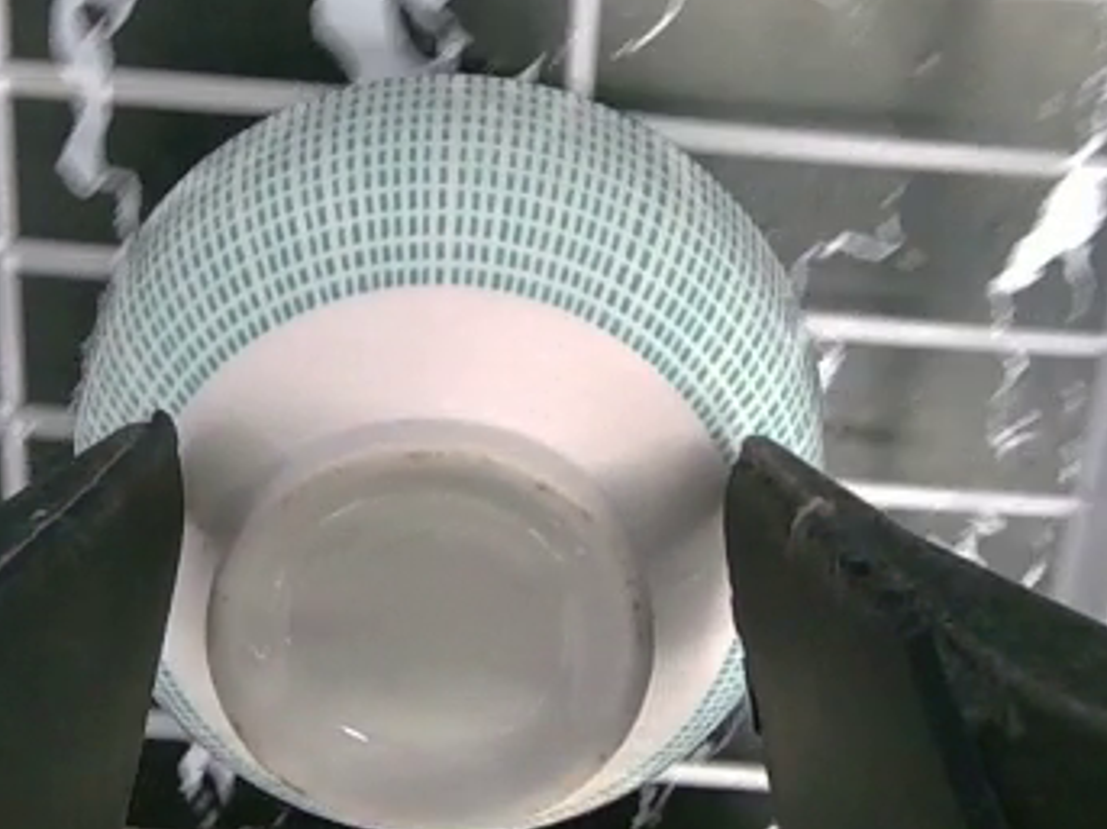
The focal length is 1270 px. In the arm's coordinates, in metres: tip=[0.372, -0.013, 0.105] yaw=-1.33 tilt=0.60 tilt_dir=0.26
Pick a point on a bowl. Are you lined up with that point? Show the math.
Bowl: at (463, 333)
Going straight down, the gripper lands at: (448, 452)
Offset right in the picture ≈ 0.001 m
Offset up in the picture ≈ 0.018 m
Picture right, in the arm's axes = (cos(yaw), sin(yaw)) = (cos(-1.33), sin(-1.33)) = (0.238, -0.971)
Picture up, in the arm's axes = (-sin(yaw), cos(yaw)) = (0.971, 0.238)
Move = offset right × picture right + offset up × picture up = 0.001 × (0.238, -0.971) + 0.018 × (0.971, 0.238) = (0.018, 0.003) m
Goal = tip + move = (0.372, -0.013) + (0.018, 0.003) = (0.390, -0.010) m
Distance to move = √(0.018² + 0.003²) = 0.018 m
Lined up (within 0.02 m)? 0.018 < 0.02, so yes
